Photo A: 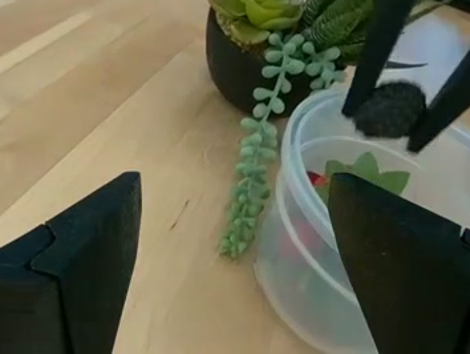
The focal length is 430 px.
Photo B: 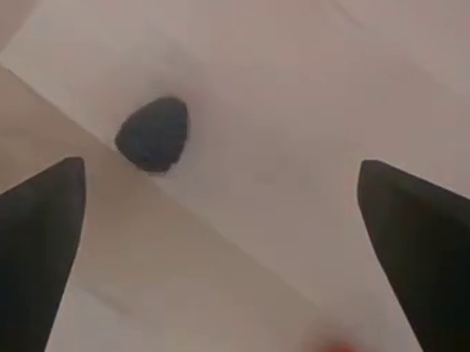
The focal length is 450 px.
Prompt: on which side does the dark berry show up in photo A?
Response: right

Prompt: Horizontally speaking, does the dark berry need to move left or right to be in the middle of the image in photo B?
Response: right

